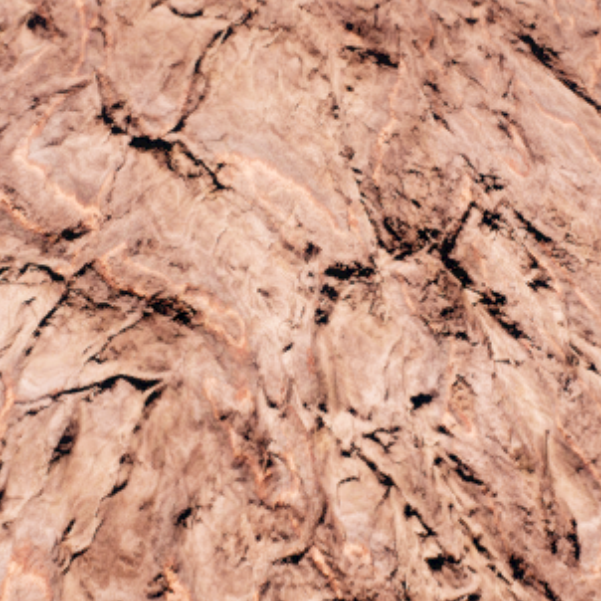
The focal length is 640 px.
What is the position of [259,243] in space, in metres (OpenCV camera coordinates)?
(-0.18, -0.27, 2.96)

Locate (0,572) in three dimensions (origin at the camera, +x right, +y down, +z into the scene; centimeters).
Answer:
(-103, 92, 234)

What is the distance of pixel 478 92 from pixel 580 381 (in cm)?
163

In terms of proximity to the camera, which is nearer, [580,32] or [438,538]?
[438,538]

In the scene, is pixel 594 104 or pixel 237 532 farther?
pixel 594 104

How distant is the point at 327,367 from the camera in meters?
2.71

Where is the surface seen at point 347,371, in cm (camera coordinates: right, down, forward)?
(20, 29, 270)

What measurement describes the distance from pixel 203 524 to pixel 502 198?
79.0 inches

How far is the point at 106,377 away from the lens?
8.77 ft

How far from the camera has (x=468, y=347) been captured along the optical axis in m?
2.75

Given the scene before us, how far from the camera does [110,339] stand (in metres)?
2.75

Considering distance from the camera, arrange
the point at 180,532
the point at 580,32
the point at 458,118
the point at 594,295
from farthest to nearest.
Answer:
the point at 580,32, the point at 458,118, the point at 594,295, the point at 180,532

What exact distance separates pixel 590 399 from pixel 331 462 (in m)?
1.13

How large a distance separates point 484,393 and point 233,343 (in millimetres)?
1069

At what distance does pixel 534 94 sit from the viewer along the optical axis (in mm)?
3381

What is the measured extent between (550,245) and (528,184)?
359 mm

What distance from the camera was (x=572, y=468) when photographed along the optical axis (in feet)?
8.40

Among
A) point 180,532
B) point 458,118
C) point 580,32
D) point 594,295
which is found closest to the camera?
point 180,532

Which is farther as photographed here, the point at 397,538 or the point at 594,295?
the point at 594,295

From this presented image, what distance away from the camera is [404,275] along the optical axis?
2892 mm

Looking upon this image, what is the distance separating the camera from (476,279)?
9.54 feet

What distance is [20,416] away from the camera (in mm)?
2601

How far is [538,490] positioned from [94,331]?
75.2 inches
